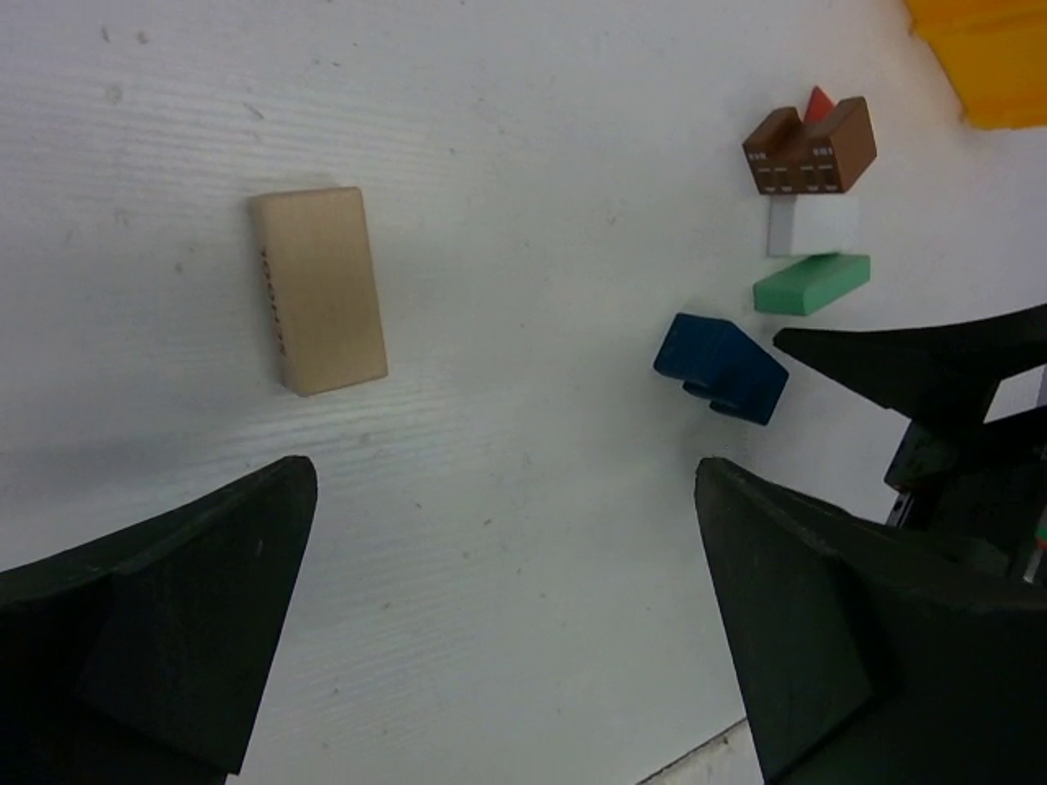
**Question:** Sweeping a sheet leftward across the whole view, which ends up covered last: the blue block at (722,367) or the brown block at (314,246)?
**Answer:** the brown block

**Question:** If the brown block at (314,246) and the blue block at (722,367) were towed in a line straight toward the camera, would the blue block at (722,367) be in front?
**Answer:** no

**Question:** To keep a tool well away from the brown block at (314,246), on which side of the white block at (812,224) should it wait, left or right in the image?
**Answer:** right

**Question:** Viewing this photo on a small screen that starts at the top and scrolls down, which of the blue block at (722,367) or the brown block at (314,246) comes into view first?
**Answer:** the brown block

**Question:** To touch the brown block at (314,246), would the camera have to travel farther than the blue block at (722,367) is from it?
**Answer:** no

